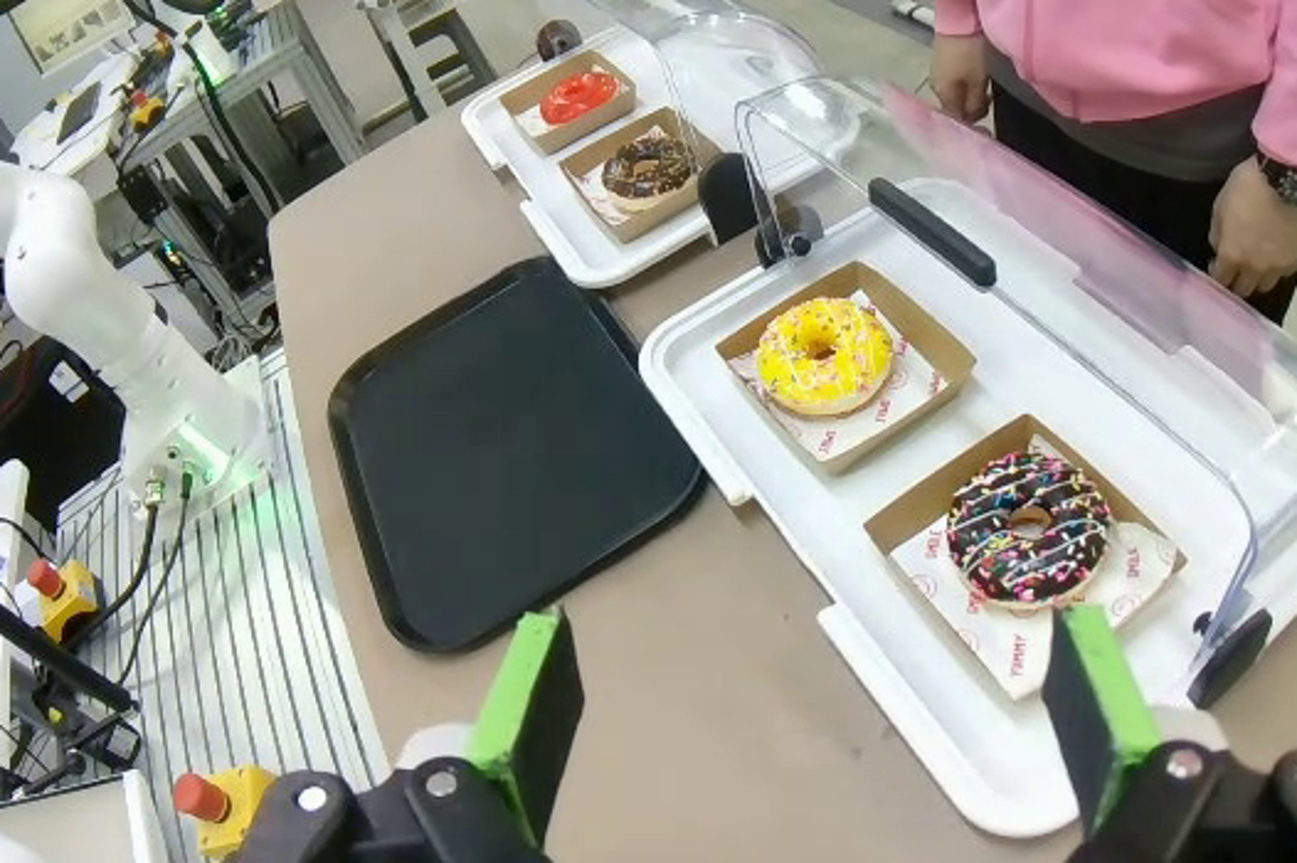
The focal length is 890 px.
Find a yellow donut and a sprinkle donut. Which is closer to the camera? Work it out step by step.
Yellow donut: at (822, 361), depth ≈ 61.6 cm
Sprinkle donut: at (1031, 519), depth ≈ 47.7 cm
Depths: 47.7 < 61.6
Closer: sprinkle donut
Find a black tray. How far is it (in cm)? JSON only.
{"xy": [511, 457], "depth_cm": 65.8}
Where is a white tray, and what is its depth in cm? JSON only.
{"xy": [987, 743], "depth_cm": 43.2}
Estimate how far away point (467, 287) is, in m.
0.815
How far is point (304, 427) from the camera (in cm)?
74.2
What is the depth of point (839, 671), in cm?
49.0
